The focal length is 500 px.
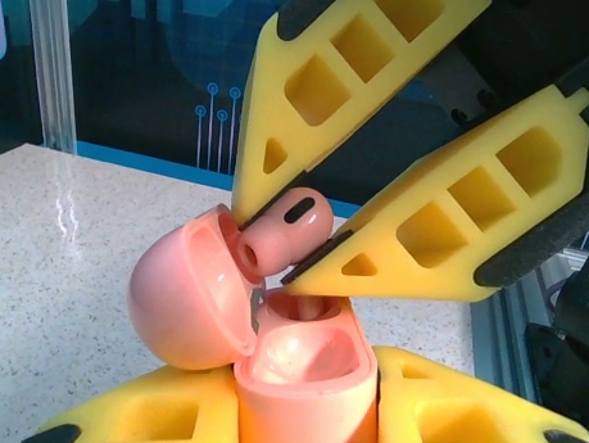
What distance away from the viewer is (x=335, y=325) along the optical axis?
0.295 ft

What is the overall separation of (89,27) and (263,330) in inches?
31.92

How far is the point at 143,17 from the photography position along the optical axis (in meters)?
0.730

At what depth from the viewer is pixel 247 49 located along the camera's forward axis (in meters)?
0.708

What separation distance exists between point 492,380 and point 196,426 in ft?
1.549

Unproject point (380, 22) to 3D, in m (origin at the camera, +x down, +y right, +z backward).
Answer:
(-0.036, 0.016, -0.089)

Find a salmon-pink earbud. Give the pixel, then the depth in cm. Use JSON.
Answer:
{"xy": [285, 230], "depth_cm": 9.8}

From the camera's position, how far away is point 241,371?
2.85 inches

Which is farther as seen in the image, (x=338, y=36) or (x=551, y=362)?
(x=551, y=362)

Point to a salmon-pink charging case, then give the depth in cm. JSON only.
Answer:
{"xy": [309, 417], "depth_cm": 6.5}

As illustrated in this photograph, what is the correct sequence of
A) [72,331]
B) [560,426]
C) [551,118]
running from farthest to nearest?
[72,331] > [551,118] > [560,426]

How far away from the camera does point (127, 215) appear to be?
0.650 meters

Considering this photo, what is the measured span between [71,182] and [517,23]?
0.702m

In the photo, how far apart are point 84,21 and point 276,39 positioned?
0.792m

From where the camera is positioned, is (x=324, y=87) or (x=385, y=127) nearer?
(x=324, y=87)

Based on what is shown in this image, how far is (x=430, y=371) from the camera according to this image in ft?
0.255

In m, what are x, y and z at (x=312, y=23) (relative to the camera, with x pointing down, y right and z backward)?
(-0.036, 0.003, -0.090)

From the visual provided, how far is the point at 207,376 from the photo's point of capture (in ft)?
0.248

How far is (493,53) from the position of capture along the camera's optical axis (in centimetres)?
12.6
